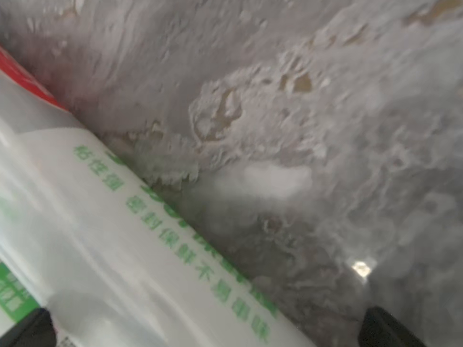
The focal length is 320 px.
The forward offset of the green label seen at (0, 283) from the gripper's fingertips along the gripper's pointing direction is 2.0cm.
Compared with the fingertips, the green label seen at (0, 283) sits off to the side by 7.8cm left.
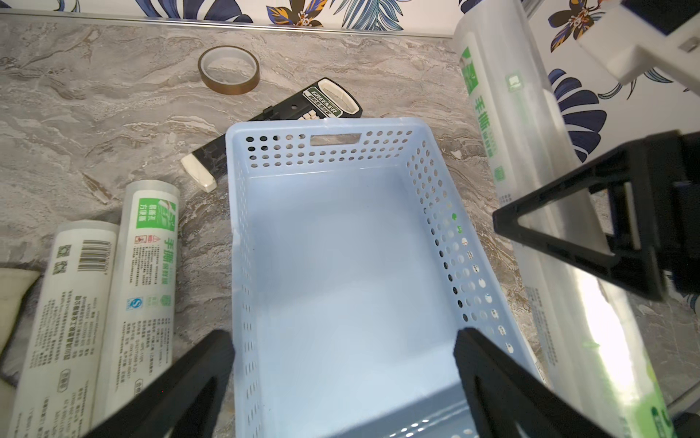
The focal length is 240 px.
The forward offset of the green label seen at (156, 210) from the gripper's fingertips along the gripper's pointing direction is 15.5cm.
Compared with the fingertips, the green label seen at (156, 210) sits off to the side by 18.8cm left.
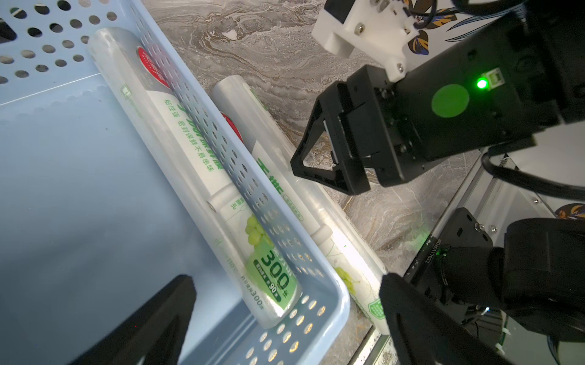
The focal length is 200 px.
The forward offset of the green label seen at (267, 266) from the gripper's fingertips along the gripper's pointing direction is 6.2cm.
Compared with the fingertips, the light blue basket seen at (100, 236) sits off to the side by 16.7cm left.
